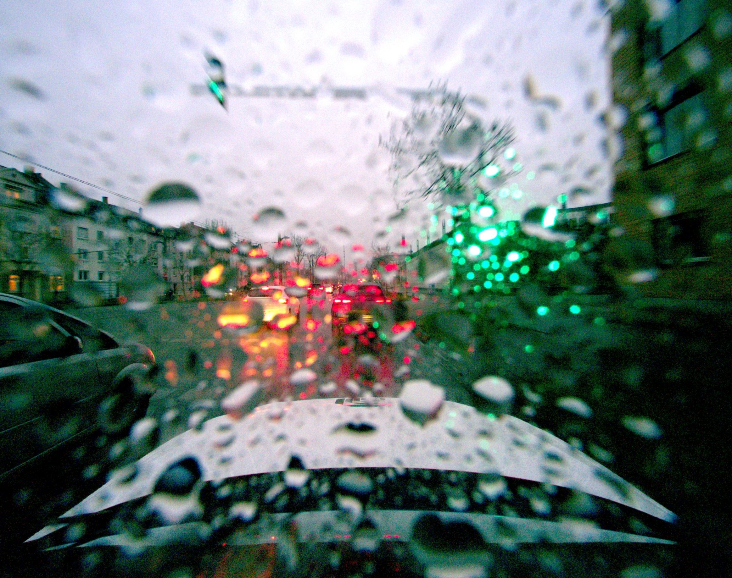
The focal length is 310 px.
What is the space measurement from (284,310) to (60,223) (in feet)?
162

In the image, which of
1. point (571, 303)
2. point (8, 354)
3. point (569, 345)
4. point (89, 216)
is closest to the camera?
point (8, 354)

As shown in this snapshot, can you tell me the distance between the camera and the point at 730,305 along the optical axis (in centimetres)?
828

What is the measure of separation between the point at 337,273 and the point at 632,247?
10.6 m

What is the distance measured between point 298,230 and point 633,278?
118 feet

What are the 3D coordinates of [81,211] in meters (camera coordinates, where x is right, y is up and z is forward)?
(-41.53, 11.14, 42.92)

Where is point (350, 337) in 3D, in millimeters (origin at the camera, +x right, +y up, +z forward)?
(-423, -1290, 8244)

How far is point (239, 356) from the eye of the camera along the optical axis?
10014mm

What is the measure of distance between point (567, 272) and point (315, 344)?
2998cm

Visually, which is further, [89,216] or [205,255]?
[205,255]

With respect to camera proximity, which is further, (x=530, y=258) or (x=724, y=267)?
(x=530, y=258)

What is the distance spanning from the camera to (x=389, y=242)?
135 feet

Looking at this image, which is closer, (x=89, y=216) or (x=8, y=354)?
(x=8, y=354)

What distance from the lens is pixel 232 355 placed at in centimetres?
1003

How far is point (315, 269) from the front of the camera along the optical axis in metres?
53.3

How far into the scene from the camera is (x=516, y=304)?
15279mm

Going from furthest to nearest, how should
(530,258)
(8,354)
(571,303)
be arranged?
1. (530,258)
2. (571,303)
3. (8,354)

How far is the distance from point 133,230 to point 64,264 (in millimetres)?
14304

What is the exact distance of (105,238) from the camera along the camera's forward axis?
46.8 meters

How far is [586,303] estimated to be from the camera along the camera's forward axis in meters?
13.9

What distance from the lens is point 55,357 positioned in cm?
227

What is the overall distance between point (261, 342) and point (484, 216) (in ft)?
25.6

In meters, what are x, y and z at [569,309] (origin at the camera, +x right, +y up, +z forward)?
(7.94, -0.77, 12.22)
